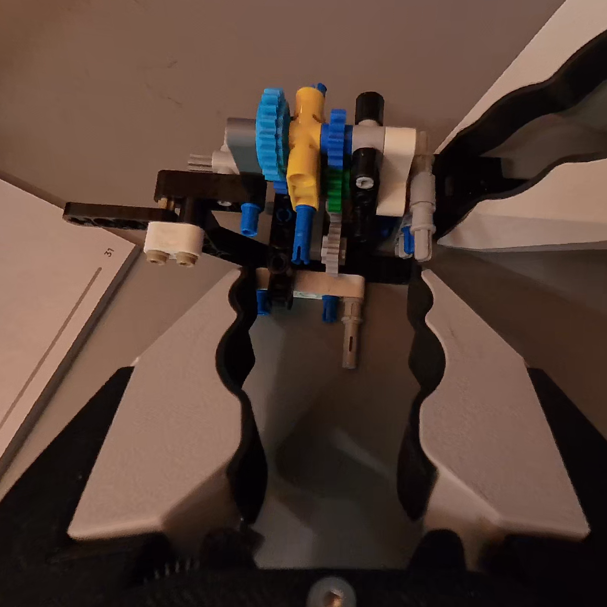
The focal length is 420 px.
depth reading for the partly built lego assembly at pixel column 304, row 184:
4.3 inches
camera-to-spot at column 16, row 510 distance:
2.7 inches
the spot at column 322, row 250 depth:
4.9 inches
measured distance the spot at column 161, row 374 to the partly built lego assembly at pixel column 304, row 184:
2.2 inches
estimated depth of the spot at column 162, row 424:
3.2 inches
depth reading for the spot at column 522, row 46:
6.8 inches
